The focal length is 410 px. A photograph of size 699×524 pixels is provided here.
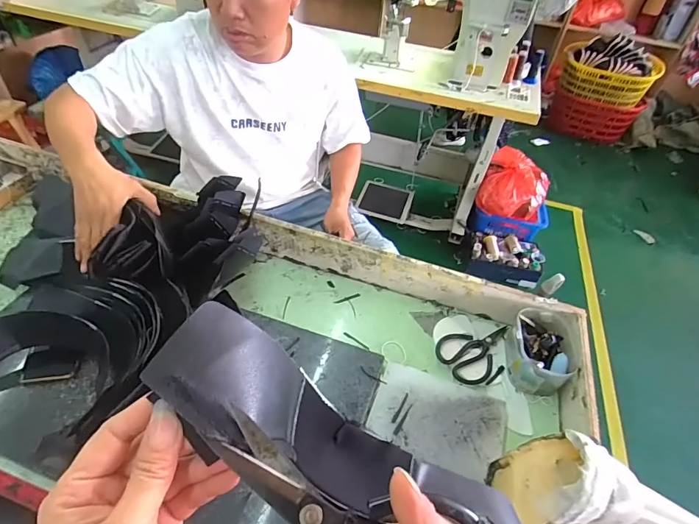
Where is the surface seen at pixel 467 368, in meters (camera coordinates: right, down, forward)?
(0.204, 0.184, 0.717)

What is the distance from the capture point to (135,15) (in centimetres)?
185.1

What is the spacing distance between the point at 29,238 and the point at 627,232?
2346mm

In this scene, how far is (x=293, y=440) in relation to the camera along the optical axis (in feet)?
0.911

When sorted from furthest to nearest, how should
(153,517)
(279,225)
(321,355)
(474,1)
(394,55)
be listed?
(394,55) > (474,1) > (279,225) > (321,355) > (153,517)

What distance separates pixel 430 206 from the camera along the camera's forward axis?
242.5 cm

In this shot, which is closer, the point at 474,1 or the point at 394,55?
the point at 474,1

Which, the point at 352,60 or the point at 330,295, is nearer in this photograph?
the point at 330,295

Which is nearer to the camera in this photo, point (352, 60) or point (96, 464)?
point (96, 464)

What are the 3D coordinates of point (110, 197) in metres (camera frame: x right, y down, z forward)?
(-0.417, -0.112, 0.723)

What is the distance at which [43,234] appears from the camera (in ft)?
2.543

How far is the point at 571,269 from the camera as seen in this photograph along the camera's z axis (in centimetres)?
198.5

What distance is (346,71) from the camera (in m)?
1.012

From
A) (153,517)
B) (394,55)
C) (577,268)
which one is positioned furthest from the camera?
(577,268)

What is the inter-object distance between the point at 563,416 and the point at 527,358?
0.115 m

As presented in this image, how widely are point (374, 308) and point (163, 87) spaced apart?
651mm

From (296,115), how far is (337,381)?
66.4 centimetres

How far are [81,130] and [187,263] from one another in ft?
1.186

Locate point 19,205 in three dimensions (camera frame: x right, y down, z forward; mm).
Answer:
(-735, -125, 923)

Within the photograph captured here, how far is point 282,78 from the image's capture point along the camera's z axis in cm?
94.4

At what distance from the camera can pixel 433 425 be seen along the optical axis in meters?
0.624

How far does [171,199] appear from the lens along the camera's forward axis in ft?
2.839

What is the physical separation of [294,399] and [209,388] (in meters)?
0.079
